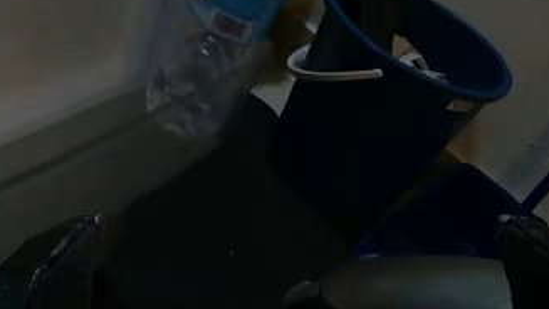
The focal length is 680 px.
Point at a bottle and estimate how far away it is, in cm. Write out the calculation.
Location: (230, 4)
Edge pixels: (178, 3), (264, 42)
Size in pixels = sqrt((264 - 178)**2 + (42 - 3)**2) = 94 px
True size ~ 6.2 cm
Depth = focal length * true size / size in pixels = 680 * 6.2 / 94 = 44.9 cm
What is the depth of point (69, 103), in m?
0.465
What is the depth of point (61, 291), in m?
0.089
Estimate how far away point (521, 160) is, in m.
1.020
